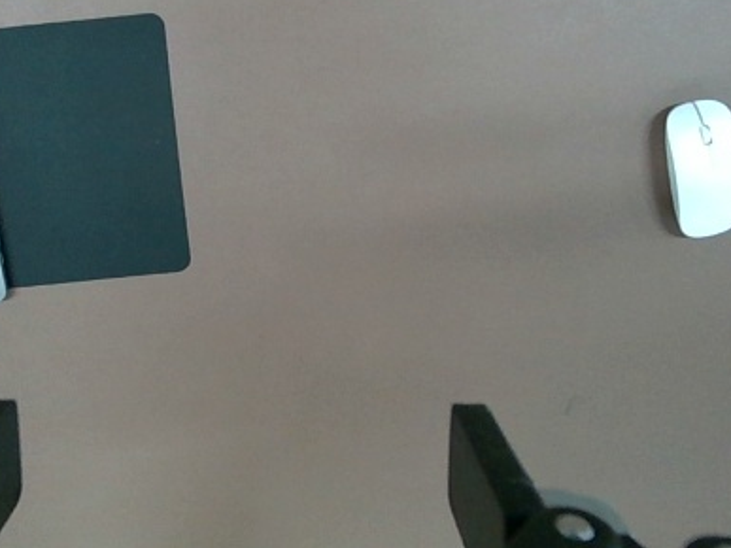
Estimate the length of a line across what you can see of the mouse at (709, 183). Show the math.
Physical size ≈ 11.0 cm
Edges: (698, 100), (716, 233)
Size in pixels = √((716 − 698)² + (233 − 100)²) = 134 px
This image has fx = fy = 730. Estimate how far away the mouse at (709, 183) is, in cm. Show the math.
Distance = focal length × physical size / size in pixels = 730 × 11.0 / 134 = 59.9 cm
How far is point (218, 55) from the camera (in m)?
0.581
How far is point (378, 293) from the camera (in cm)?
61.0
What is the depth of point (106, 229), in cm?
59.4
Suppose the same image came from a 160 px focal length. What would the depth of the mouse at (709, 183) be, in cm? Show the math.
Distance = focal length × physical size / size in pixels = 160 × 11.0 / 134 = 13.1 cm
